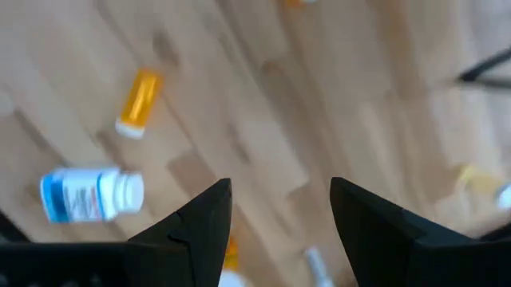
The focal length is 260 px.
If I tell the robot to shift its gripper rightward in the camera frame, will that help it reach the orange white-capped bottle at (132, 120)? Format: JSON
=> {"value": "no"}
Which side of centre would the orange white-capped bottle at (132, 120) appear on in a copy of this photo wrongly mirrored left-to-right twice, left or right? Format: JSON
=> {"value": "left"}
